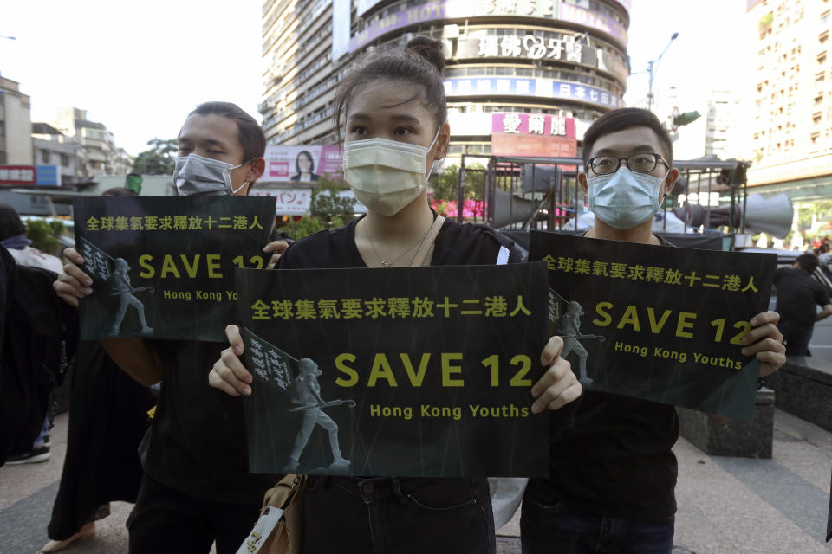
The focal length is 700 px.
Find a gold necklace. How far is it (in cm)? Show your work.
Position in the image: (399, 255)
Opposite edges: (370, 247), (420, 245)
Span in pixels = sqrt((420 - 370)^2 + (247 - 245)^2) = 50 px
Actual span: about 7.3 cm
Depth = focal length * actual span / span in pixels = 700 * 7.3 / 50 = 102.2 cm
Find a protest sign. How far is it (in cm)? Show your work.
Position in the image: (394, 370)
Opposite edges: (249, 370), (542, 372)
Span in pixels = sqrt((542 - 249)^2 + (372 - 370)^2) = 293 px
Actual span: about 37.4 cm
Depth = focal length * actual span / span in pixels = 700 * 37.4 / 293 = 89.4 cm
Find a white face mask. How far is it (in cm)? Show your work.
Position in the image: (386, 172)
Opposite edges: (344, 174), (435, 168)
Span in pixels = sqrt((435 - 344)^2 + (174 - 168)^2) = 91 px
Actual span: about 13.8 cm
Depth = focal length * actual span / span in pixels = 700 * 13.8 / 91 = 106.2 cm
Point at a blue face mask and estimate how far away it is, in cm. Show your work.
Position in the image: (624, 197)
Opposite edges: (589, 201), (660, 192)
Span in pixels = sqrt((660 - 589)^2 + (201 - 192)^2) = 72 px
Actual span: about 12.5 cm
Depth = focal length * actual span / span in pixels = 700 * 12.5 / 72 = 121.5 cm
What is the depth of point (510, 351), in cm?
87.4
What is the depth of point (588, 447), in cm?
110.7
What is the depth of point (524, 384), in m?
0.877
